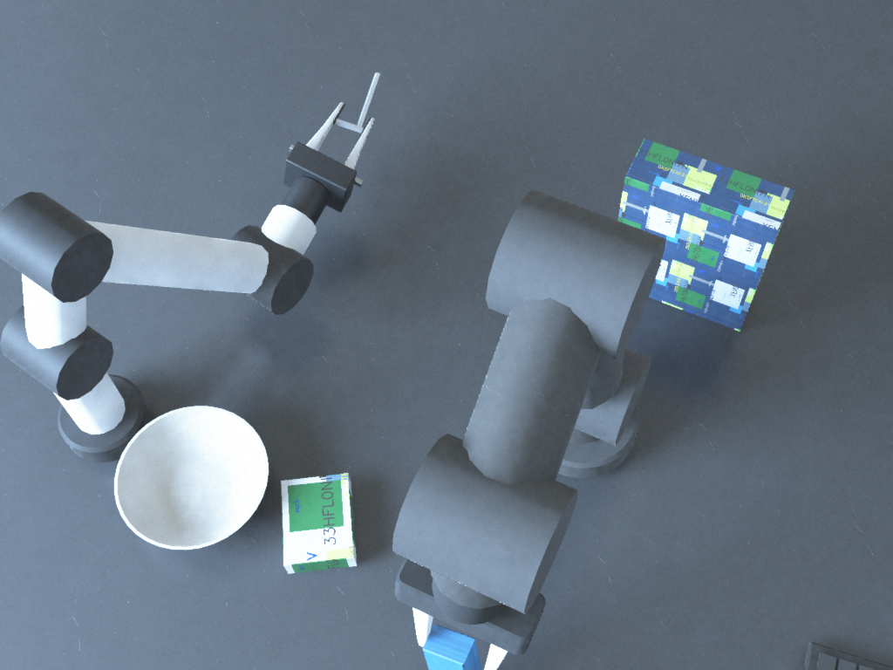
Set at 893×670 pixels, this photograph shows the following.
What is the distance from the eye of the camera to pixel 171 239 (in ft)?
3.731

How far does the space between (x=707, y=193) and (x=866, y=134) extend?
401 mm

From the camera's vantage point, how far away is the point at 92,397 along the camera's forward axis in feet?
3.854

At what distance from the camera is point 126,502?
119.8 cm

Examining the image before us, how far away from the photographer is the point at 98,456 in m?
1.241

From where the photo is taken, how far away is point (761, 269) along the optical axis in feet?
3.939

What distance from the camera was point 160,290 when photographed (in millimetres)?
1366

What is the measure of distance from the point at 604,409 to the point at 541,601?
0.253m

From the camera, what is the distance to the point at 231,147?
1468 mm

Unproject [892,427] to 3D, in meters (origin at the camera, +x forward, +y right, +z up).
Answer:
(1.251, 0.483, -0.100)

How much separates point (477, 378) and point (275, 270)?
254 mm

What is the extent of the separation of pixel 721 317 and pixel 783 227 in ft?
0.531

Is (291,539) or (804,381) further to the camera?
(804,381)

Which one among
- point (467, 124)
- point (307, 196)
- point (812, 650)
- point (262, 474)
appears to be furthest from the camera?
point (467, 124)

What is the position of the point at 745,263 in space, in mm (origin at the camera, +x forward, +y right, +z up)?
(1205, 311, 75)

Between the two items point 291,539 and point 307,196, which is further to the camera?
point 307,196

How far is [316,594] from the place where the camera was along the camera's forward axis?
1.180 meters
